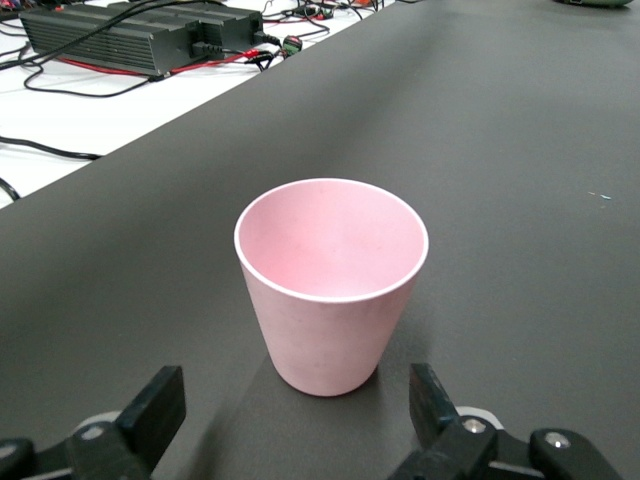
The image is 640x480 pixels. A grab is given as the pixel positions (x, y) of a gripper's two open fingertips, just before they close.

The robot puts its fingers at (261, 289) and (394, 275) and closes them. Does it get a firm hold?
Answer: No

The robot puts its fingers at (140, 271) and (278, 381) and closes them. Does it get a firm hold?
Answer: No

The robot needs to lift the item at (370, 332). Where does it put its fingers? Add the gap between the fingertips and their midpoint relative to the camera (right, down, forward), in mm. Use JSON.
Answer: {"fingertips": [[227, 277], [431, 288]], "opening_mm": 90, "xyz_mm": [3, 17, 170]}

